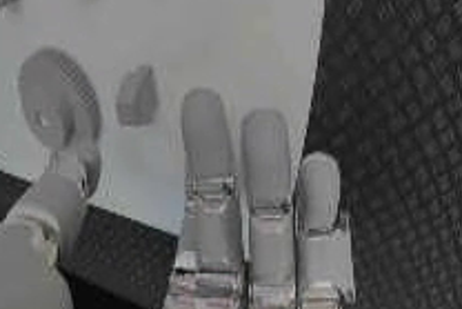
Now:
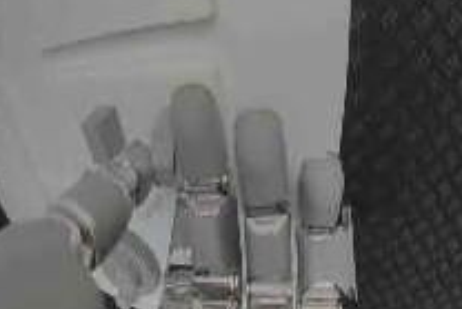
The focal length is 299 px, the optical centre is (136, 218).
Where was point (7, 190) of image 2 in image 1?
out of view
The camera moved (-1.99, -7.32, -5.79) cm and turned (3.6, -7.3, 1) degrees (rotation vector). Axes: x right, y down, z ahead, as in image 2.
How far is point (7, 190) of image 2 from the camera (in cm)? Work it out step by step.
In image 1: out of view, so can't triangulate
Depth by eye ~ 29.4 cm
